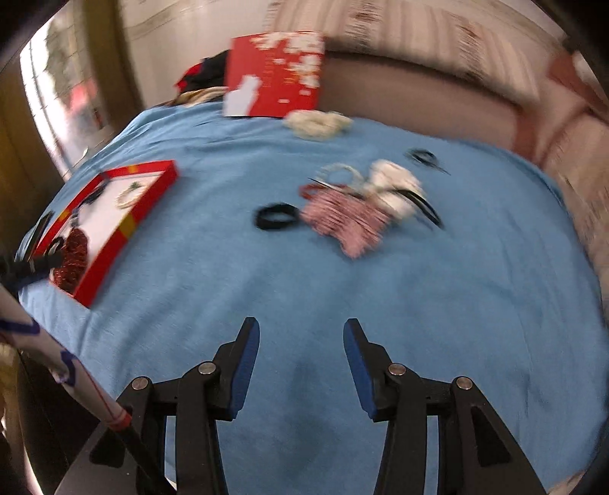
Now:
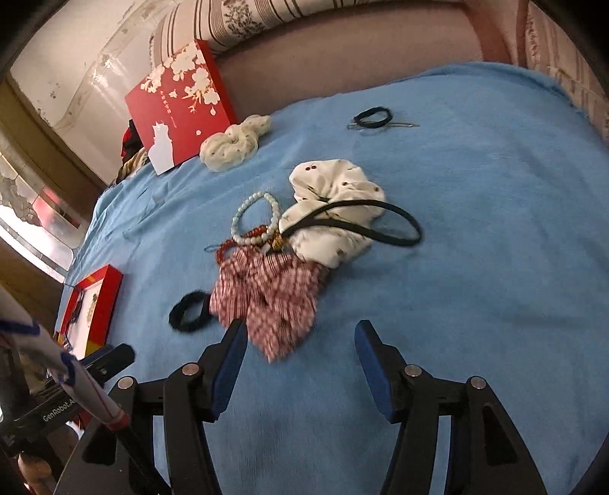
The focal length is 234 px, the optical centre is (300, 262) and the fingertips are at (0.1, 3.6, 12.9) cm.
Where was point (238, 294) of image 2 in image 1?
[333, 212]
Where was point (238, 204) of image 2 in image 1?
[321, 166]
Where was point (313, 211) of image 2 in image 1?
[390, 189]
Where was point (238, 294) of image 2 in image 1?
[332, 212]
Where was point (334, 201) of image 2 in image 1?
[404, 189]
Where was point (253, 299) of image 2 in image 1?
[347, 218]
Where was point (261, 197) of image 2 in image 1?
[346, 168]
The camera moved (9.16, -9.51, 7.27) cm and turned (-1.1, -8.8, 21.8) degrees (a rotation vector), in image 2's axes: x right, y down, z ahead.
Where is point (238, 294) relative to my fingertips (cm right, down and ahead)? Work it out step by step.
Match in image 1: (333, 212)
Lens distortion: small
Corrected for the turn = (333, 212) rotated by (1.1, 8.8, -21.8) degrees = (347, 190)
Shift in x = 347 − 238 = 109 px
Pixels from centre = 347 − 300 = 47 px
Depth = (focal length × move right − pixels from centre × move ahead) ÷ shift = (234 × 9.16 − 47 × 7.27) ÷ 109 = (2143.44 − 341.69) ÷ 109 = 1801.75 ÷ 109 = 16.5 cm
Right of the camera ≈ -4.5 cm
Down from the camera ≈ 2.4 cm
From the fingertips = (right, down, depth) − fingertips = (-4.5, 2.4, 16.5) − (0.1, 3.6, 12.9) = (-4.6, -1.2, 3.6) cm
Between the fingers? no
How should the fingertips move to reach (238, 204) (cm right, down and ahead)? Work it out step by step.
Match in image 1: (321, 166)
Lens distortion: small
Corrected for the turn = (321, 166) rotated by (1.1, 8.8, -21.8) degrees = (318, 152)
Shift in x = 318 − 238 = 80 px
Pixels from centre = 318 − 300 = 18 px
Depth = (focal length × move right − pixels from centre × move ahead) ÷ shift = (234 × 9.16 − 18 × 7.27) ÷ 80 = (2143.44 − 130.86) ÷ 80 = 2012.58 ÷ 80 = 25.2 cm
Right of the camera ≈ -7.0 cm
Down from the camera ≈ -6.5 cm
From the fingertips = (right, down, depth) − fingertips = (-7.0, -6.5, 25.2) − (0.1, 3.6, 12.9) = (-7.1, -10.1, 12.3) cm
Between the fingers? no
